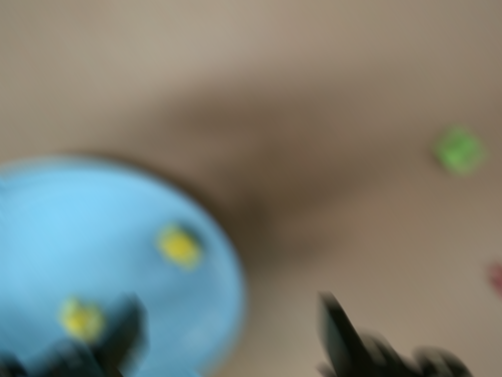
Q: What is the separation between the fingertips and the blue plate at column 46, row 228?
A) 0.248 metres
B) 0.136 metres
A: B
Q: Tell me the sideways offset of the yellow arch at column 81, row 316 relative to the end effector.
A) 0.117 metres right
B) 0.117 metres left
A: B
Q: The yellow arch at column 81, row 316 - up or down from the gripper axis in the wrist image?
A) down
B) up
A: A
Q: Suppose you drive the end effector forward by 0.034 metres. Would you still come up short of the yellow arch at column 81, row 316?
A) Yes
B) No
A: A
